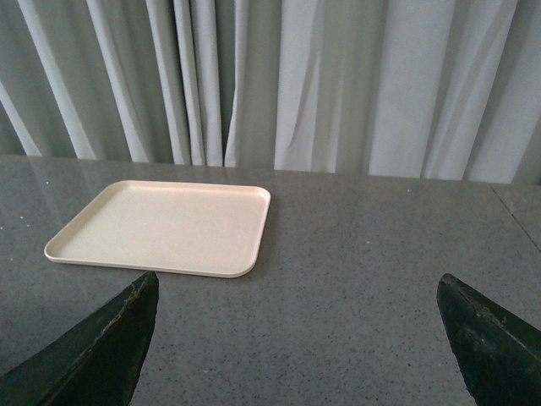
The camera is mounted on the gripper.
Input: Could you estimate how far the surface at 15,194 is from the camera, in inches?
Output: 24.6 inches.
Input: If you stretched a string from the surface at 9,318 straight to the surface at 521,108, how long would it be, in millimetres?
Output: 783 millimetres.
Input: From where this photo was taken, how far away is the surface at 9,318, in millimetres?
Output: 383 millimetres.
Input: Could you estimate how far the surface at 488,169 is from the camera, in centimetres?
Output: 62.2 centimetres.
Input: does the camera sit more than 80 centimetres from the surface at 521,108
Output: No.
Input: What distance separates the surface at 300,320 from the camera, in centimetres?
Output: 37.7 centimetres.
